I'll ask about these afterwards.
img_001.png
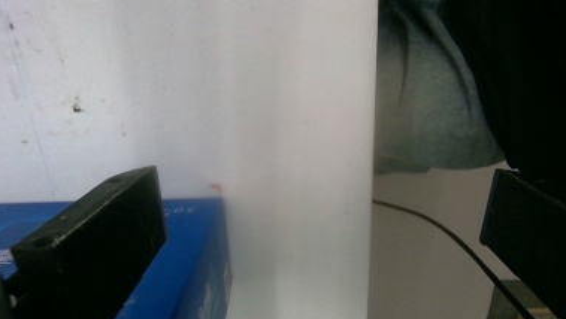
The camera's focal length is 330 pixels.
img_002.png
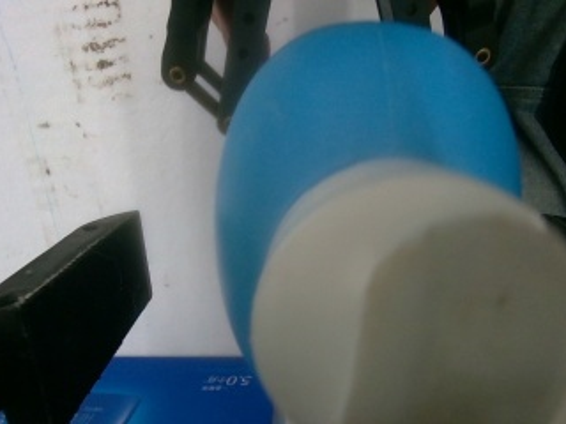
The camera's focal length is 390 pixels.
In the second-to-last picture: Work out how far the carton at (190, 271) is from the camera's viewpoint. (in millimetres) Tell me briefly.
198 mm, roughly.

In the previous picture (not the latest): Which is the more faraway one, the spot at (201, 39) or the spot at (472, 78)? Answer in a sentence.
It's the spot at (472, 78).

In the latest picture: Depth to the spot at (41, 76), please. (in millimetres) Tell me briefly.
Depth: 257 mm.

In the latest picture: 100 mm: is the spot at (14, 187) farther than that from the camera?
yes

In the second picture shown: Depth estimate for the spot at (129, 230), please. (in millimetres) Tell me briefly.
91 mm or so.

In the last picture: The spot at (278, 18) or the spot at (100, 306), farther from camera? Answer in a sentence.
That would be the spot at (278, 18).

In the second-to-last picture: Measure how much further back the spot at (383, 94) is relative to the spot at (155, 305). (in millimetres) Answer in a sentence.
My estimate is 200 mm.

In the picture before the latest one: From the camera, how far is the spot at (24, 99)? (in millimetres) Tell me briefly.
Roughly 280 mm from the viewpoint.

